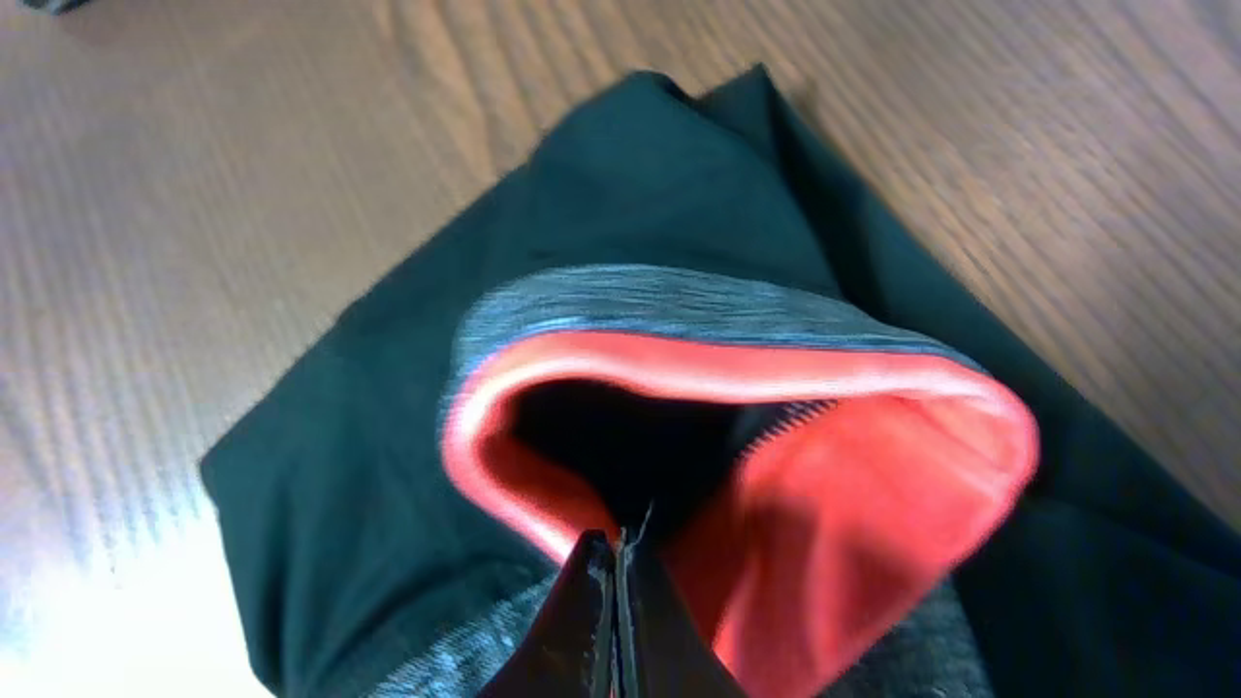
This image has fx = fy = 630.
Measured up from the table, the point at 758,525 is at 5.6 cm.
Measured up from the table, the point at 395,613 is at 4.9 cm.
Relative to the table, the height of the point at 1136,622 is 2.1 cm.
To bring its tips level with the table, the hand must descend 9.3 cm.
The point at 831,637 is 6.9 cm above the table.
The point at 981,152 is 0.0 cm above the table.
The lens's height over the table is 19.2 cm.
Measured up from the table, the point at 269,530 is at 4.5 cm.
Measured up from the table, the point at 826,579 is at 6.7 cm.
